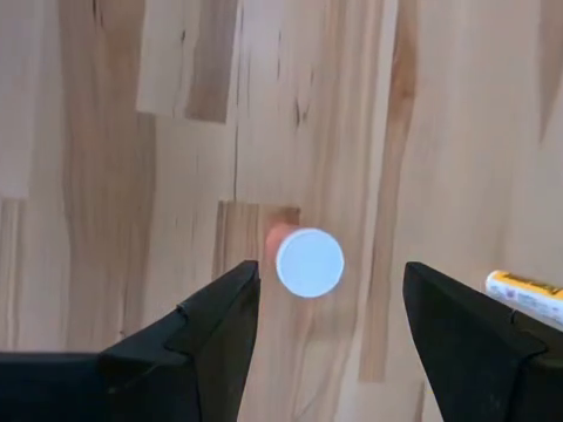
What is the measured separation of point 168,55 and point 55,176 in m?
0.08

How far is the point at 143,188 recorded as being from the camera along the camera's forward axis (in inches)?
8.01

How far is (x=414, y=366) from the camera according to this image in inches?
9.26

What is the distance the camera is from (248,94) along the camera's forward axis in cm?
20.6

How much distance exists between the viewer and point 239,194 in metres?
0.21

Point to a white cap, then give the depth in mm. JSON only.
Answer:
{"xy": [309, 263], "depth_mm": 171}

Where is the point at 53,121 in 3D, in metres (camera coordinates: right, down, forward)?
(-0.113, -0.044, 0.194)

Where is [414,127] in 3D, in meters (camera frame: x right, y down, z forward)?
(0.079, -0.050, 0.222)

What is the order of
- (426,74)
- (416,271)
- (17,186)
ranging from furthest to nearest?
(426,74) > (17,186) > (416,271)

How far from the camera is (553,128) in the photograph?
0.774 feet

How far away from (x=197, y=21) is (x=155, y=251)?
0.12 m

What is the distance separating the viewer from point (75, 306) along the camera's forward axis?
0.20m

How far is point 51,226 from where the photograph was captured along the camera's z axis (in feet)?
0.65

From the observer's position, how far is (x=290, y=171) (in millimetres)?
213

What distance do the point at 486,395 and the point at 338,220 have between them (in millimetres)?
156

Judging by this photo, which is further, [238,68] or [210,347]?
[238,68]

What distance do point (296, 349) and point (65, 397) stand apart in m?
0.20

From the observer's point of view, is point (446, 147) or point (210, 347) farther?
point (446, 147)
